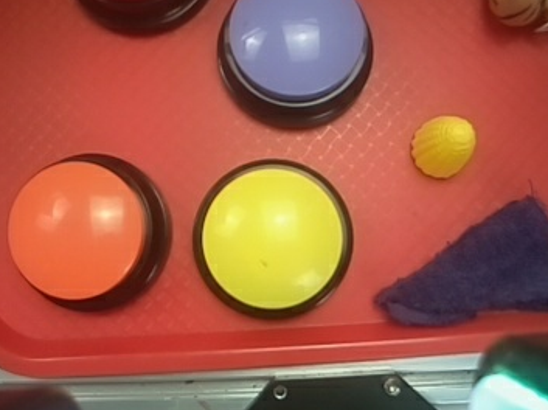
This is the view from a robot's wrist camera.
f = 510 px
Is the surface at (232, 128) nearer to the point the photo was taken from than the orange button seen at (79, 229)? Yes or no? No.
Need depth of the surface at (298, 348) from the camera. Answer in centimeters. 29.5 cm.
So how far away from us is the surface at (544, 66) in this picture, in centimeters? 32.2 cm.
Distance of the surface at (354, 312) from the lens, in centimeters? 31.0 cm.
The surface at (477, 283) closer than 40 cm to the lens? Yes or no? Yes.
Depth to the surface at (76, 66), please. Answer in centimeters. 33.6 cm.
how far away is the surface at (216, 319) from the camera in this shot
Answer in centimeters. 31.3 cm.
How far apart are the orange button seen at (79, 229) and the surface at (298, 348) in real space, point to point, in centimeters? 14.0 cm.
